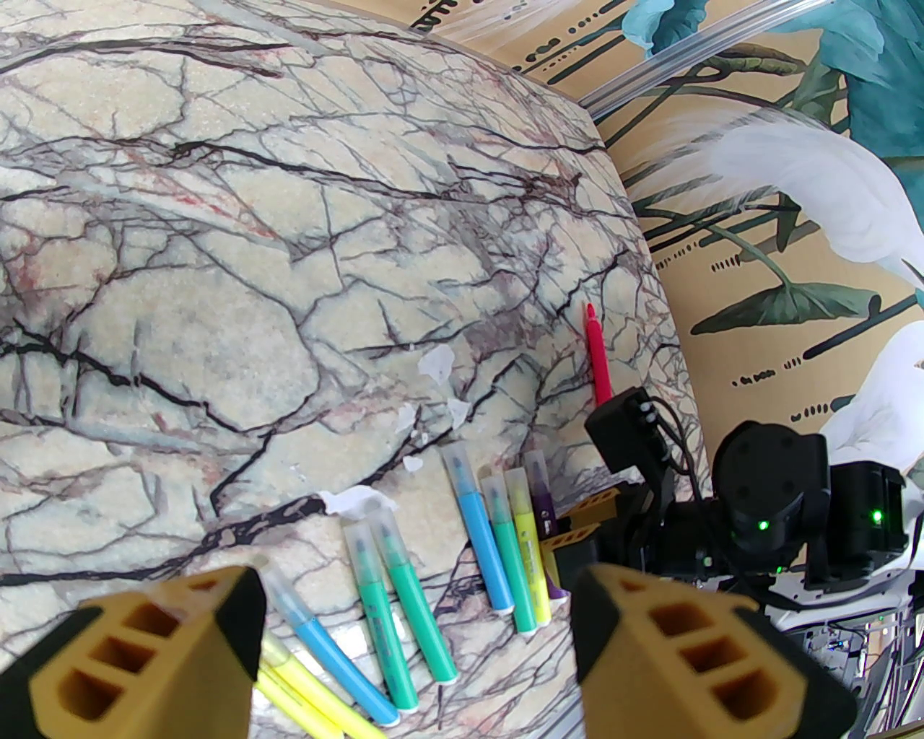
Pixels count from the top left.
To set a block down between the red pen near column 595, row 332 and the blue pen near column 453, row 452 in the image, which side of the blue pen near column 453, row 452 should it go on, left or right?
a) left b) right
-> b
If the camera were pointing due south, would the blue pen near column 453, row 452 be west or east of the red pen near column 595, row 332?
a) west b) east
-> b
